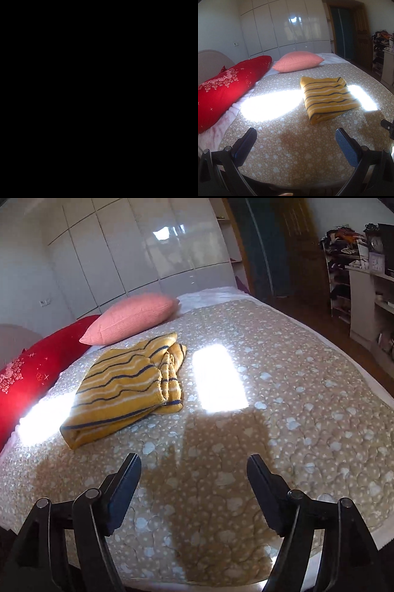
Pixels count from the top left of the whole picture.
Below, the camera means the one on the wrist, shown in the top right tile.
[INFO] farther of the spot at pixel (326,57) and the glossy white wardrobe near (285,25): The glossy white wardrobe near (285,25)
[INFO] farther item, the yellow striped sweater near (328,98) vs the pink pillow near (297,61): The pink pillow
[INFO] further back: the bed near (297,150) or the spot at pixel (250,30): The spot at pixel (250,30)
